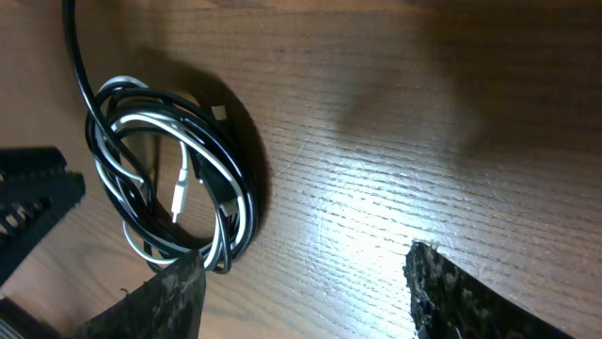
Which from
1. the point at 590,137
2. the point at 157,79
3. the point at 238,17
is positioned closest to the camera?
the point at 590,137

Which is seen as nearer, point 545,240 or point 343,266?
point 545,240

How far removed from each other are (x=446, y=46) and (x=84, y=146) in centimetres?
24.8

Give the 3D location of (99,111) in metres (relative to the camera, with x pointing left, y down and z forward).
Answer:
(0.106, -0.030, 0.161)

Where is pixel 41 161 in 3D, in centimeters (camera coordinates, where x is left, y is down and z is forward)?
(13.7, -0.4, 16.1)

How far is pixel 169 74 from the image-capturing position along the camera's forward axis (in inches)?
6.67

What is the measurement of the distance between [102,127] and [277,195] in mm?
100

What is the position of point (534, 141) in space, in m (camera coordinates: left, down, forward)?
(-0.081, -0.009, 0.103)

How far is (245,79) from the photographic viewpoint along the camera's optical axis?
14.8 centimetres

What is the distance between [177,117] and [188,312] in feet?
0.307

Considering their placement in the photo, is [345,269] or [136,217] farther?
[136,217]

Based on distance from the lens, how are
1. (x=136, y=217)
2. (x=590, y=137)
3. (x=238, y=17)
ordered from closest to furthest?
(x=590, y=137) < (x=238, y=17) < (x=136, y=217)

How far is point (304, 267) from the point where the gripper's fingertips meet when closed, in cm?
7.4

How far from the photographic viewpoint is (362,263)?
0.148 metres

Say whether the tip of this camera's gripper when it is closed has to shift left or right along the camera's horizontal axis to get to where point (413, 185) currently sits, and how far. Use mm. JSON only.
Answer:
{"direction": "right", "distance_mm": 48}

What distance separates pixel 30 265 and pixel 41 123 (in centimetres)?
21.3

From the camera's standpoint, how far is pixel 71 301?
333 millimetres

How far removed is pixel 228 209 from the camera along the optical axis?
0.489 ft

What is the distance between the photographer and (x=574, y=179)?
3.98 inches

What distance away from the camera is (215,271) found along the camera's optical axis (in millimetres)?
180

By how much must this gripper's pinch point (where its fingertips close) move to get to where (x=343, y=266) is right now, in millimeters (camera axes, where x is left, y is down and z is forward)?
(-23, 15, 59)

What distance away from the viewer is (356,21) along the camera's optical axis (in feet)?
0.385

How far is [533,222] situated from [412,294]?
0.066 meters

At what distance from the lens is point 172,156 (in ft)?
0.616

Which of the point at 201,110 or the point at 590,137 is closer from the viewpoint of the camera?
the point at 590,137

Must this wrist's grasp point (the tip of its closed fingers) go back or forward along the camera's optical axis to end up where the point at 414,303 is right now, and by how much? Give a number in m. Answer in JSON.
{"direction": "back", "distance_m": 0.017}

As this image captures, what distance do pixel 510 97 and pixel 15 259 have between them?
225mm
